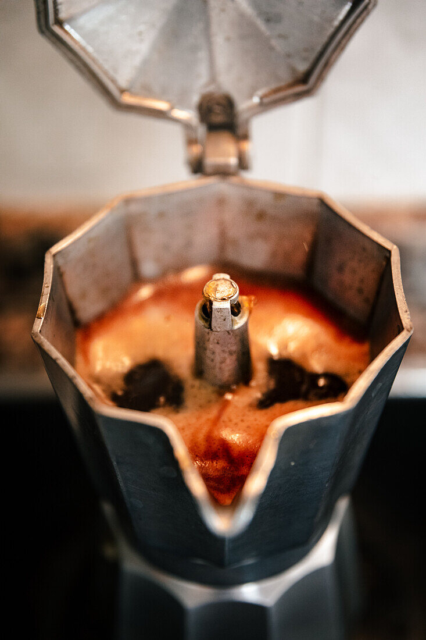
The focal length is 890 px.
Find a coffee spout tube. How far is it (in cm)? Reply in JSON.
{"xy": [222, 333], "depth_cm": 21.7}
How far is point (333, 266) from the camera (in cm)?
24.0
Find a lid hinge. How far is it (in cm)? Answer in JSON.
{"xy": [218, 139], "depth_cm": 24.3}
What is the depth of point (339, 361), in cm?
23.2
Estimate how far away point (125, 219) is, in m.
0.239
